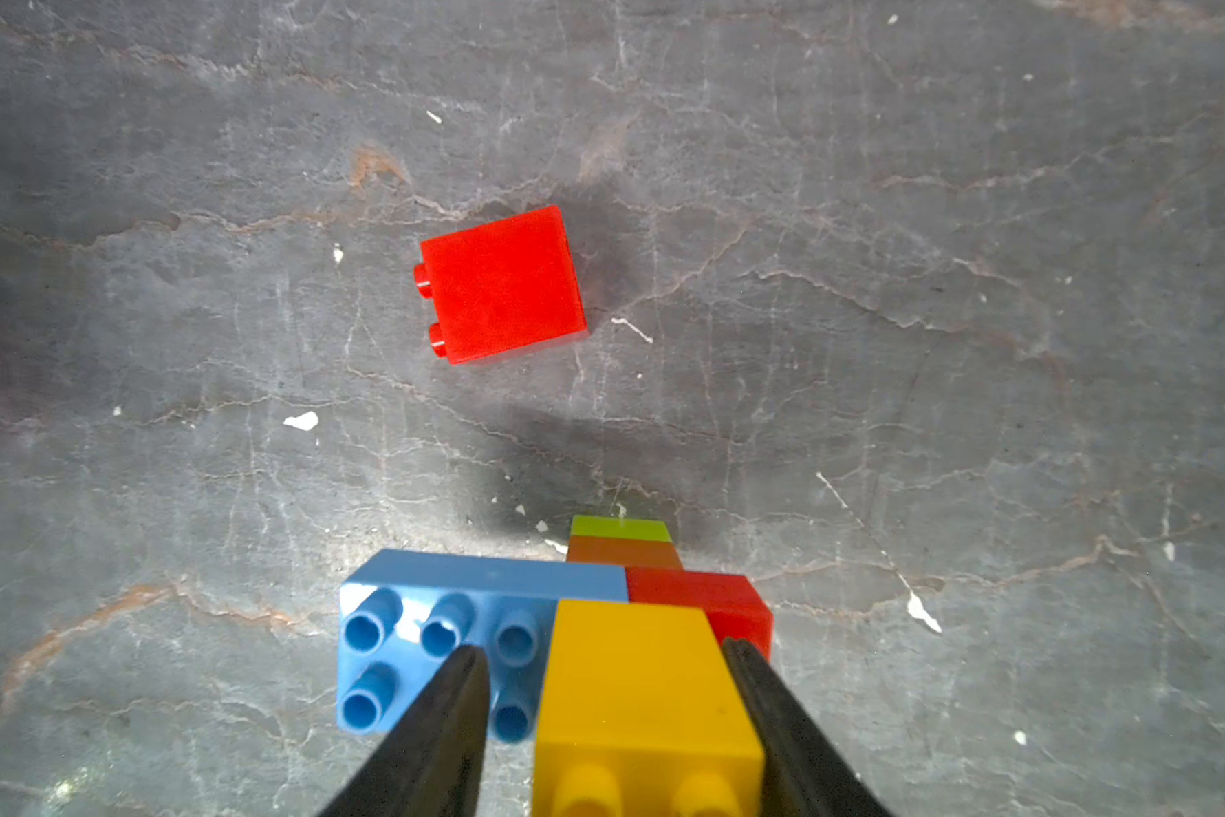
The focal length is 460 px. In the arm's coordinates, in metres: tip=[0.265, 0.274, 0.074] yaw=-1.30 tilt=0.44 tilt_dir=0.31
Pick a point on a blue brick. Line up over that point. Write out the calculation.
Blue brick: pixel (420, 603)
Spot straight below the gripper: (605, 665)
Gap right in the picture: about -0.041 m
Gap up in the picture: about 0.008 m
Picture right, in the arm's axes = (cos(yaw), sin(yaw)) = (cos(-1.30), sin(-1.30)) = (0.267, -0.964)
Picture up, in the arm's axes = (-sin(yaw), cos(yaw)) = (0.964, 0.267)
Move = gap right * picture right + gap up * picture up = -0.041 * (0.267, -0.964) + 0.008 * (0.964, 0.267) = (-0.003, 0.042) m
Target = tip + move = (0.265, 0.274) + (-0.003, 0.042) = (0.262, 0.316) m
Length of the move = sqrt((-0.003)^2 + 0.042^2) = 0.042 m
Lined up before the move (within 0.02 m)? 0.042 >= 0.02, so no
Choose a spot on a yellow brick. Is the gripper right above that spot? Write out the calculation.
Yellow brick: pixel (649, 746)
Spot straight below the gripper: (605, 665)
Gap right in the picture: about 0.007 m
Gap up in the picture: about 0.007 m (measured parallel to the ground, though from here the point appears below the landing spot)
Picture right, in the arm's axes = (cos(yaw), sin(yaw)) = (cos(-1.30), sin(-1.30)) = (0.267, -0.964)
Picture up, in the arm's axes = (-sin(yaw), cos(yaw)) = (0.964, 0.267)
Move = gap right * picture right + gap up * picture up = 0.007 * (0.267, -0.964) + 0.007 * (0.964, 0.267) = (0.009, -0.005) m
Target = tip + move = (0.265, 0.274) + (0.009, -0.005) = (0.274, 0.269) m
Length of the move = sqrt(0.009^2 + (-0.005)^2) = 0.010 m
Lined up (within 0.02 m)? 0.010 < 0.02, so yes
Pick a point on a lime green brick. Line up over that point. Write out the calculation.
Lime green brick: pixel (590, 526)
Spot straight below the gripper: (605, 665)
Gap right in the picture: about -0.006 m
Gap up in the picture: about 0.012 m
Picture right, in the arm's axes = (cos(yaw), sin(yaw)) = (cos(-1.30), sin(-1.30)) = (0.267, -0.964)
Picture up, in the arm's axes = (-sin(yaw), cos(yaw)) = (0.964, 0.267)
Move = gap right * picture right + gap up * picture up = -0.006 * (0.267, -0.964) + 0.012 * (0.964, 0.267) = (0.010, 0.009) m
Target = tip + move = (0.265, 0.274) + (0.010, 0.009) = (0.275, 0.283) m
Length of the move = sqrt(0.010^2 + 0.009^2) = 0.013 m
Lined up before the move (within 0.02 m)? 0.013 < 0.02, so yes
